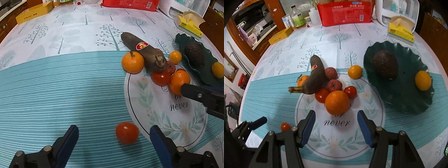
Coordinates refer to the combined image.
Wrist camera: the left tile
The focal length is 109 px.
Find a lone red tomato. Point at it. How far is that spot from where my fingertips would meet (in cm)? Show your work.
Where the fingertips would meet: pixel (112, 126), depth: about 13.1 cm
Lone red tomato: pixel (127, 132), depth: about 12.5 cm
Ahead = object depth - fingertip depth = 12.5 - 13.1 = -0.6 cm
Right of the fingertips: about 1.7 cm
Down from the fingertips: about 0.6 cm
Distance = sqrt(ahead^2 + right^2 + down^2) = sqrt((-0.6)^2 + 1.7^2 + 0.6^2) = 1.9 cm
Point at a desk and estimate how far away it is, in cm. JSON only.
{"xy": [25, 88], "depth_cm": 15.4}
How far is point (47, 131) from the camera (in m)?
0.13
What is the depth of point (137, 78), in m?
0.19
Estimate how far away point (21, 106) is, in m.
0.14
